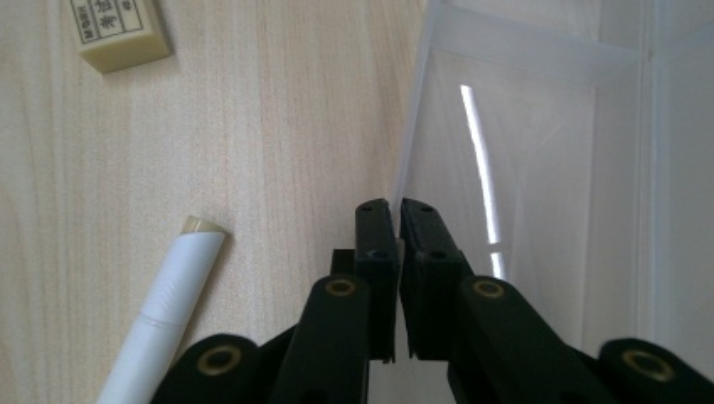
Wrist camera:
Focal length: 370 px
[INFO] distance camera to the worktop located at x=253, y=127: 11.9 cm.
[INFO] the spot at x=415, y=369 / the worktop located at x=253, y=127 distance: 8.8 cm.
[INFO] the spot at x=96, y=91 distance to camera: 11.7 cm.
[INFO] depth of the eraser located at x=122, y=31: 10.9 cm.
[INFO] the spot at x=335, y=63 / the eraser located at x=122, y=31 distance: 6.5 cm.
[INFO] the spot at x=415, y=369 camera distance: 10.1 cm.
[INFO] the spot at x=46, y=79 distance from viewpoint: 11.6 cm.
[INFO] depth to the spot at x=122, y=221: 10.9 cm.
